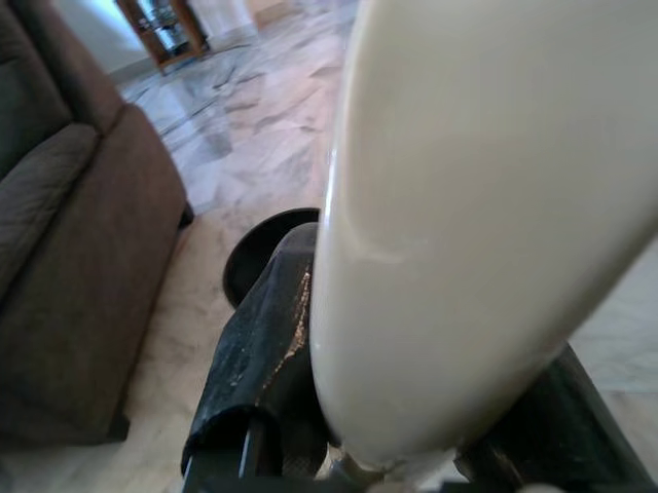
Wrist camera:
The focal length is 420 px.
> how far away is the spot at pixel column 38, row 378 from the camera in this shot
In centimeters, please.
80.4 cm
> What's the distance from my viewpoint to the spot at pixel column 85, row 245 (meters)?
0.934 m
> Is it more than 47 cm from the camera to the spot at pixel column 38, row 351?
yes
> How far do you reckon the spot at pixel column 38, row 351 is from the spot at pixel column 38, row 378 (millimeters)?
51 mm
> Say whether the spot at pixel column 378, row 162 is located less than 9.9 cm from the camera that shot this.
yes
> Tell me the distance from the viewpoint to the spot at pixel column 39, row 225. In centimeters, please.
84.7 cm
